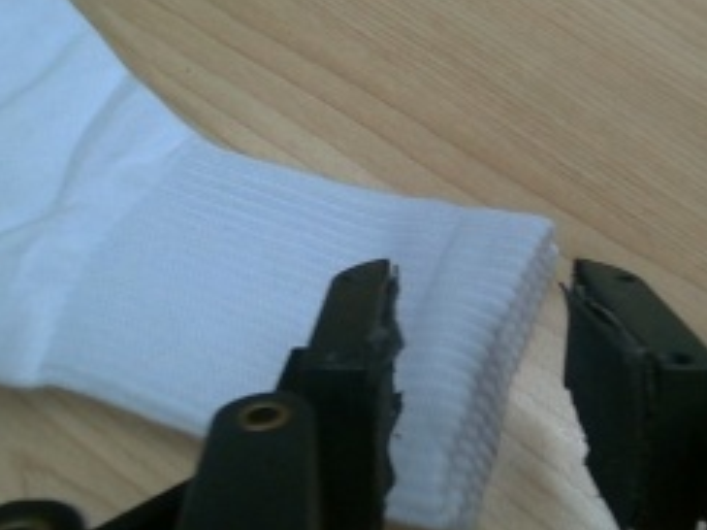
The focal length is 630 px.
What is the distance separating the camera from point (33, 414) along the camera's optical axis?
16.0 cm

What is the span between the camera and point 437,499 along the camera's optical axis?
11.2 centimetres

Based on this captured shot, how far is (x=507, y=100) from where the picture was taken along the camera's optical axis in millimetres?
182

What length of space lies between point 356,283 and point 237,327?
65 mm

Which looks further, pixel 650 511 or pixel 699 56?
pixel 699 56

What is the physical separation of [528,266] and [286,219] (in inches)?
2.58

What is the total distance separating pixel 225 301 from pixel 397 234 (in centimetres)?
4.7

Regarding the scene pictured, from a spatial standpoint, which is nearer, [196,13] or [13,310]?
[13,310]

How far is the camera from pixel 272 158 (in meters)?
0.186

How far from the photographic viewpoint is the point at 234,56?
0.682 ft

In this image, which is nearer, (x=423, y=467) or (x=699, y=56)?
(x=423, y=467)

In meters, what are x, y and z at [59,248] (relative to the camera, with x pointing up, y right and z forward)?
(0.004, -0.079, 0.182)

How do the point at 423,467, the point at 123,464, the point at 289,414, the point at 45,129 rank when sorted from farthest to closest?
1. the point at 45,129
2. the point at 123,464
3. the point at 423,467
4. the point at 289,414

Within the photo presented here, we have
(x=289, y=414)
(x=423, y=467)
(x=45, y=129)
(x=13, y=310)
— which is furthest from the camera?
(x=45, y=129)

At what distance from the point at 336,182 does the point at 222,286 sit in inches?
1.66

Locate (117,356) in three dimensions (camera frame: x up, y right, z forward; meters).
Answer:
(-0.022, -0.055, 0.156)

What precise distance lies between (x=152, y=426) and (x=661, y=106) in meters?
0.158

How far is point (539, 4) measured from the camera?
0.198m

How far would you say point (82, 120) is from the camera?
0.202m

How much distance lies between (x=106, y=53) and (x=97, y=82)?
0.011m

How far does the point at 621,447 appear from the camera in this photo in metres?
0.076

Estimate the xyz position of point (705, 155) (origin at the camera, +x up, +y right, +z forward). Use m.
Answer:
(0.030, 0.096, 0.163)

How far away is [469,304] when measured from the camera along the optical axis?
0.471 ft
